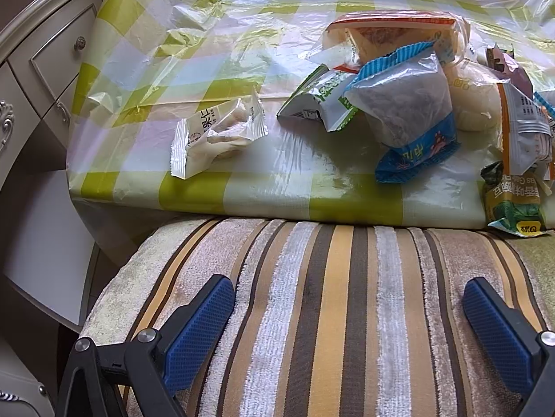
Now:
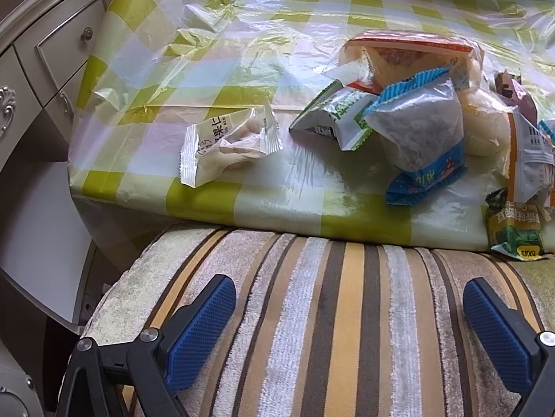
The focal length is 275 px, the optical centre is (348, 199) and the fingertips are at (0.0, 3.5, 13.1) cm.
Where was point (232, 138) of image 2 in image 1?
[219, 128]
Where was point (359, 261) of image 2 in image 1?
[346, 244]
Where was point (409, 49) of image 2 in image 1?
[391, 26]
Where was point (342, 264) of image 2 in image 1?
[329, 247]
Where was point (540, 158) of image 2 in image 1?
[535, 127]
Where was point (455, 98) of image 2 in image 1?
[440, 70]
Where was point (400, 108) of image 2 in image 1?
[382, 83]
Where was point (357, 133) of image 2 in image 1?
[343, 113]
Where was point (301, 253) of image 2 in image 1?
[287, 237]
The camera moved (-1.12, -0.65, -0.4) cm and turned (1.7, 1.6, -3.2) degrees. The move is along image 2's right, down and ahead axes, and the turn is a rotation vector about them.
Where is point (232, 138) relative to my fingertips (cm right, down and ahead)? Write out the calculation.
Match in image 1: (219, 128)
Lens distortion: too large to triangulate
Depth by eye ≈ 17.3 cm
Right of the camera ≈ -7.9 cm
Down from the camera ≈ -4.2 cm
Offset = (right, down, depth) - fingertips = (-7.9, -4.2, 17.3) - (0.0, 3.5, 13.1) = (-7.9, -7.7, 4.2) cm
Between the fingers? no
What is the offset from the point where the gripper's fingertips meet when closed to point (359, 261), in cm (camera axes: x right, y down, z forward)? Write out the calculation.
Match in image 1: (346, 244)
Lens distortion: small
Without the rotation = (346, 244) rotated by (-1.7, -1.6, 3.2) degrees = (336, 252)
Shift in x = 336 - 359 = -23 px
Pixels from centre = 336 - 348 = -12 px
Depth = (focal length · move right - pixels from centre · move ahead) / shift = (275 · (-1.12) - (-12) · (-0.4)) / (-23) = (-308 - 4.8) / (-23) = -312.8 / (-23) = 13.6 cm
Right of the camera = (x - centre x) · depth / focal length = (359 - 348) · 13.6 / 275 = 0.5 cm
Down from the camera = (y - centre y) · depth / focal length = (261 - 199) · 13.6 / 275 = 3.1 cm
Offset = (right, down, depth) - fingertips = (0.5, 3.1, 13.6) - (0.0, 3.5, 13.1) = (0.5, -0.4, 0.5) cm
Between the fingers? maybe
